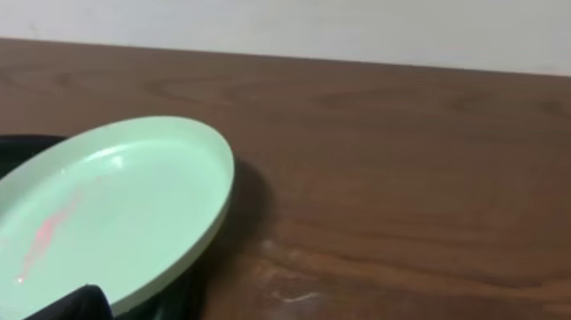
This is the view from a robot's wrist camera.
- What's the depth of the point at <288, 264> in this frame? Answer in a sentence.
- The distance between the lens and the point at <288, 264> is 352mm.
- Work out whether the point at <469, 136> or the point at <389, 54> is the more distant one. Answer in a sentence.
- Of the point at <469, 136> and the point at <389, 54>, the one farther from the camera is the point at <389, 54>.
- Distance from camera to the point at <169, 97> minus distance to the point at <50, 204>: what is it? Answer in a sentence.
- The offset in depth of the point at <169, 97> relative to the point at <50, 204> is 172mm.
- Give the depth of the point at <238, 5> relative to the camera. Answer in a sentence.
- In this image, the depth of the point at <238, 5> is roughly 632mm.
